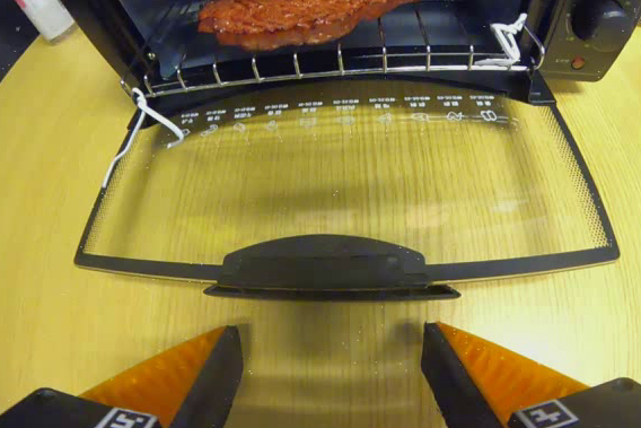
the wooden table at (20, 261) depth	23.9cm
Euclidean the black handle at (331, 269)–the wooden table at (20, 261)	28.2cm
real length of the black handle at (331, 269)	10.9cm
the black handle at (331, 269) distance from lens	18.0cm
